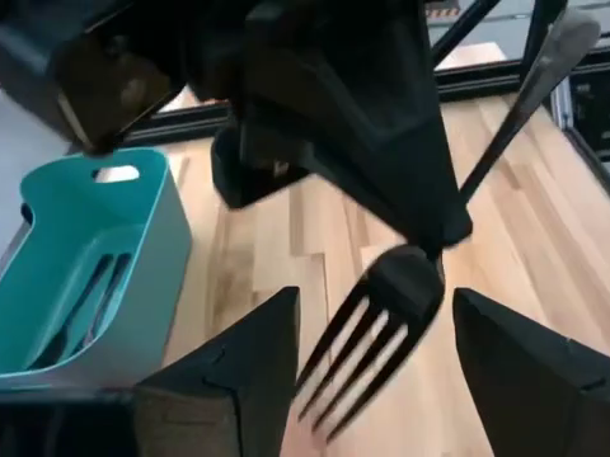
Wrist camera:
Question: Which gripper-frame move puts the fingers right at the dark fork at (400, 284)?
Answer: right by 0.6 cm; up by 0.5 cm; forward by 0.2 cm

